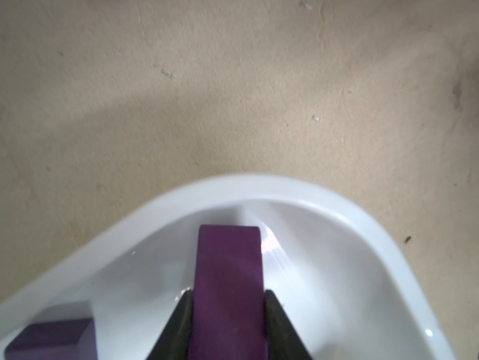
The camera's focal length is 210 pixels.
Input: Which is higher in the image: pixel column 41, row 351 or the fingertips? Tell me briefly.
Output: The fingertips are higher in the image.
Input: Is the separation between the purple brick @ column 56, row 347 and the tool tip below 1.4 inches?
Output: no
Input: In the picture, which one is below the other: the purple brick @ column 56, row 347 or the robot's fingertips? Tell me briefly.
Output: The purple brick @ column 56, row 347 appears below the robot's fingertips in the picture.
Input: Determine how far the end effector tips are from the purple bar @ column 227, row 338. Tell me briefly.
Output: Approximately 0.8 inches.
